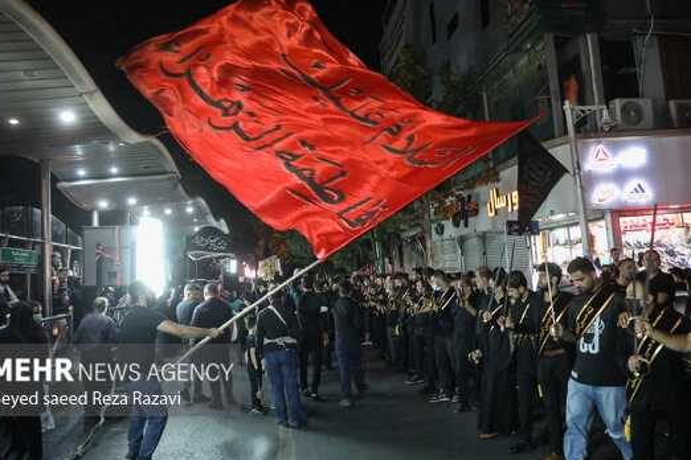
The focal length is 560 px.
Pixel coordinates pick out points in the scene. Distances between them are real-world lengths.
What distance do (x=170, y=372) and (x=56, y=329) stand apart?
20.7 feet

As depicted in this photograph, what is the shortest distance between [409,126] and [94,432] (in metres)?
6.70

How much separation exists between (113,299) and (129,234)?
189 cm

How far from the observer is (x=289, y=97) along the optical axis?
550 centimetres

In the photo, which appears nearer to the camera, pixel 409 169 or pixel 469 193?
pixel 409 169

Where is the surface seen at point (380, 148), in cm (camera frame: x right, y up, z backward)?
(33, 76, -522)

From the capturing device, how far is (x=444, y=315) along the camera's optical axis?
963cm

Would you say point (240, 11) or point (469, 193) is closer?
point (240, 11)

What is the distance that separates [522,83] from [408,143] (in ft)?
51.6

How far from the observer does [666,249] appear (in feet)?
51.3

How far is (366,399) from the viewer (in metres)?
10.0

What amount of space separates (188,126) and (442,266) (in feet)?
83.3

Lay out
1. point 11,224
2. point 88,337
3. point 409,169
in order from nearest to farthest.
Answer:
1. point 409,169
2. point 88,337
3. point 11,224

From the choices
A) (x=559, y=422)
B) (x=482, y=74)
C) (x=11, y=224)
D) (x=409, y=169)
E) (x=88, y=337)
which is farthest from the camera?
(x=482, y=74)

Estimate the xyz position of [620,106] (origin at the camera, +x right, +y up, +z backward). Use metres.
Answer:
(7.86, 3.54, -15.76)

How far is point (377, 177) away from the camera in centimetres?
515

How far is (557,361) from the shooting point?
20.1 feet

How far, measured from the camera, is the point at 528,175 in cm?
652

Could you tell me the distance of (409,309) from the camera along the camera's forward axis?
12295 millimetres

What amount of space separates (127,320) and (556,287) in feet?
17.1

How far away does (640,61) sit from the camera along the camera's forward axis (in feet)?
54.5

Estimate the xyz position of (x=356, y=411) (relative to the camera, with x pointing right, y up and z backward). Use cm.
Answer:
(19, -295, -912)

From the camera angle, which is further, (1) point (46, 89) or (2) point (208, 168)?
(1) point (46, 89)
